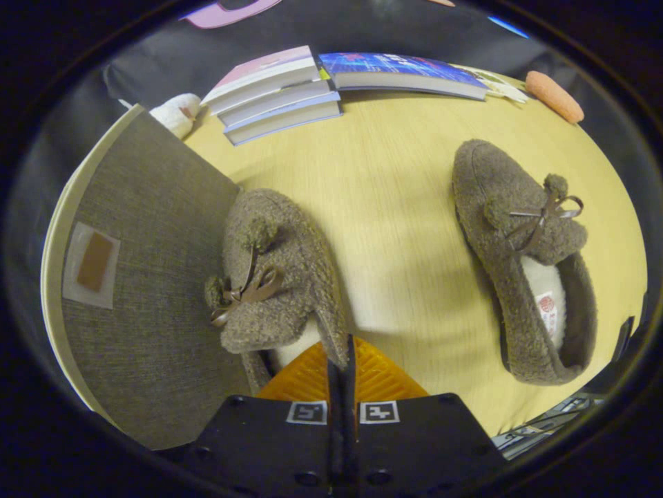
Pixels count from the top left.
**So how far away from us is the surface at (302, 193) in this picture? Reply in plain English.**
It's about 230 millimeters away.

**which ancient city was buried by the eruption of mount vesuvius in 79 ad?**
pompeii

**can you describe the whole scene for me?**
it's a fisheye view of a light wood tabletop with a pair of brown fuzzy shoes that have bows and little pom-poms. a grey woven-looking box or panel stands on the left, and several books lie along the far edge near an orange rounded object. a black gripper with orange fingers reaches in from the bottom, right by the left shoe.

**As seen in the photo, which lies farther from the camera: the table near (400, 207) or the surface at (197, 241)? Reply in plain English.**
the table near (400, 207)

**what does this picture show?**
a gripper is at one of two fuzzy brown slippers on a light wooden table, with some books and a grey fabric-covered box nearby.

